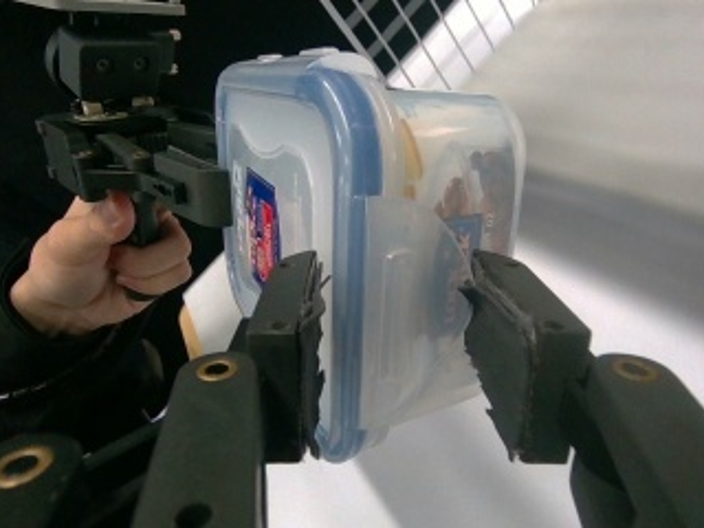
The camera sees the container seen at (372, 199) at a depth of 0.089 m.
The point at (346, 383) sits 0.098 m from the camera.
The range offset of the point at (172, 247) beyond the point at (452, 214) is 0.176 m.
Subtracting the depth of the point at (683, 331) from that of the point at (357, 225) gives -0.110 m.
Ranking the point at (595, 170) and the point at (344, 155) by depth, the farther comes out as the point at (595, 170).
